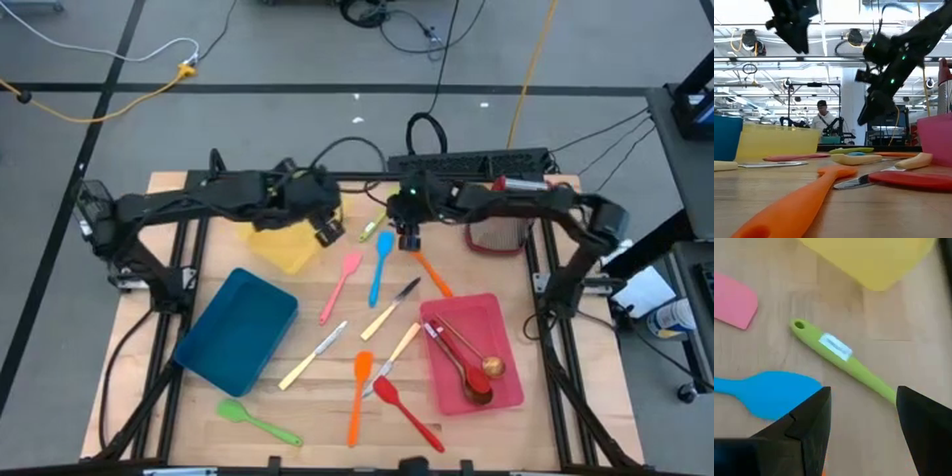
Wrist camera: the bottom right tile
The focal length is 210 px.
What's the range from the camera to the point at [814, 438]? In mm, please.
Depth: 69 millimeters.
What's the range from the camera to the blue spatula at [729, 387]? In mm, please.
Depth: 162 millimeters.
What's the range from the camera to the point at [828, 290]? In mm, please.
Depth: 210 millimeters.
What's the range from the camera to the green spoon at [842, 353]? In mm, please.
Depth: 179 millimeters.
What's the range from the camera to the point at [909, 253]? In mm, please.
Depth: 166 millimeters.
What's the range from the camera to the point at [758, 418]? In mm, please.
Depth: 165 millimeters.
